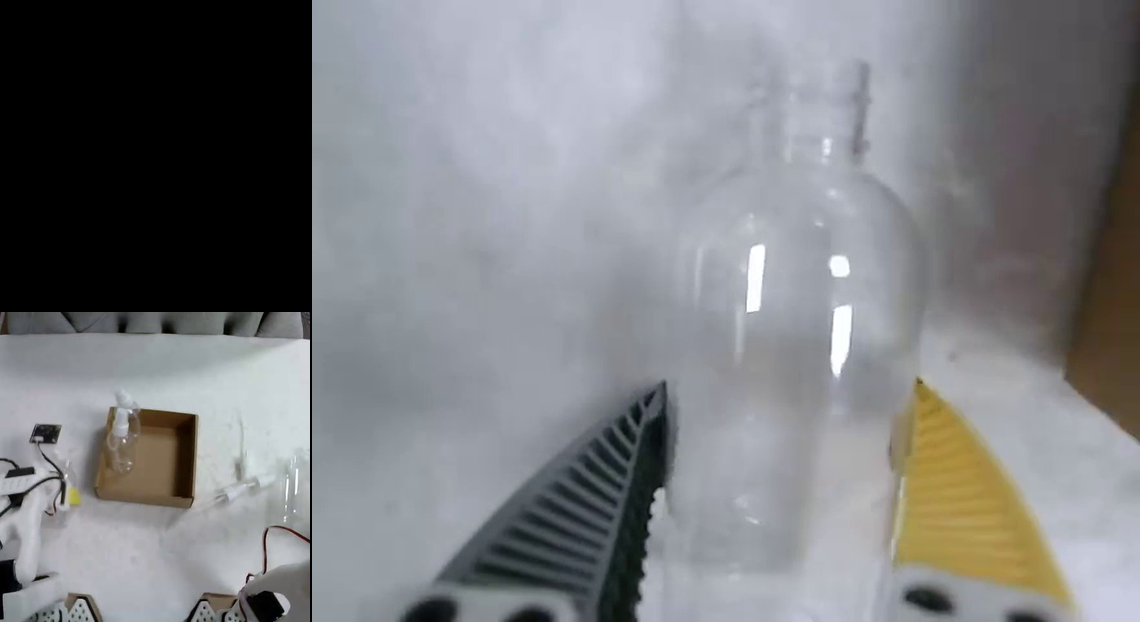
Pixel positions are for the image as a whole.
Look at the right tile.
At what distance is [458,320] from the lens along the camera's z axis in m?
0.127

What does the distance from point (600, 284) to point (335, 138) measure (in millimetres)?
60

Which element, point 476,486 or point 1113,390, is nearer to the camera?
point 1113,390

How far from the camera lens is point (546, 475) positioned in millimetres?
118

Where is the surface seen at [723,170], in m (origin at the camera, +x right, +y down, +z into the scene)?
(-0.002, -0.028, 0.118)

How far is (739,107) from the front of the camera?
11.3 cm

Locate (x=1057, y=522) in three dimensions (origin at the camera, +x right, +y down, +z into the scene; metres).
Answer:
(0.074, 0.048, 0.133)

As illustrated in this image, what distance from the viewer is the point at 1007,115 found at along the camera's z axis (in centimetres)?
11.2

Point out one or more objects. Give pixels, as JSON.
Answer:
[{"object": "clear bottle", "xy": [797, 326]}]

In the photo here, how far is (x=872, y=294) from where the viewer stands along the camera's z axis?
0.131 m

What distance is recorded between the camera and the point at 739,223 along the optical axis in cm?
12.8

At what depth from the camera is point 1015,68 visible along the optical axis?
110mm

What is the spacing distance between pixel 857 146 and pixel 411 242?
0.309ft

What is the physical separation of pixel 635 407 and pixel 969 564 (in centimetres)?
7.7

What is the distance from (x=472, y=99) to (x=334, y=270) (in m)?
0.048

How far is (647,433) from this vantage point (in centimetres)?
13.0
